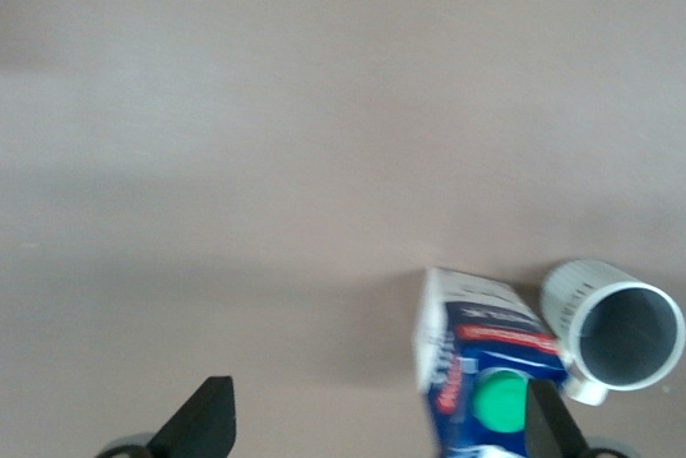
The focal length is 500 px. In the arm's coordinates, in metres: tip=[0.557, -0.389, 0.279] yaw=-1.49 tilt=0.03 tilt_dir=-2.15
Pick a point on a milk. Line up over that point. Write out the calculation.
Milk: pixel (491, 350)
Spot straight below the gripper: (393, 257)
Offset right in the picture ≈ 0.055 m
Offset up in the picture ≈ -0.018 m
Picture right, in the arm's axes = (cos(yaw), sin(yaw)) = (cos(-1.49), sin(-1.49)) = (0.081, -0.997)
Picture up, in the arm's axes = (-sin(yaw), cos(yaw)) = (0.997, 0.081)
Move = offset right × picture right + offset up × picture up = 0.055 × (0.081, -0.997) + (-0.018) × (0.997, 0.081) = (-0.013, -0.056) m
Goal = tip + move = (0.557, -0.389) + (-0.013, -0.056) = (0.544, -0.445) m
Length of the move = √((-0.013)² + (-0.056)²) = 0.057 m
Lined up already (within 0.02 m)? 0.057 ≥ 0.02, so no
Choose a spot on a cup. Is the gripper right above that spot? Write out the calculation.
Cup: pixel (624, 332)
Spot straight below the gripper: (393, 257)
Offset right in the picture ≈ 0.198 m
Offset up in the picture ≈ -0.065 m
Picture right, in the arm's axes = (cos(yaw), sin(yaw)) = (cos(-1.49), sin(-1.49)) = (0.081, -0.997)
Picture up, in the arm's axes = (-sin(yaw), cos(yaw)) = (0.997, 0.081)
Move = offset right × picture right + offset up × picture up = 0.198 × (0.081, -0.997) + (-0.065) × (0.997, 0.081) = (-0.049, -0.203) m
Goal = tip + move = (0.557, -0.389) + (-0.049, -0.203) = (0.508, -0.592) m
Length of the move = √((-0.049)² + (-0.203)²) = 0.209 m
Lined up (within 0.02 m)? 0.209 ≥ 0.02, so no
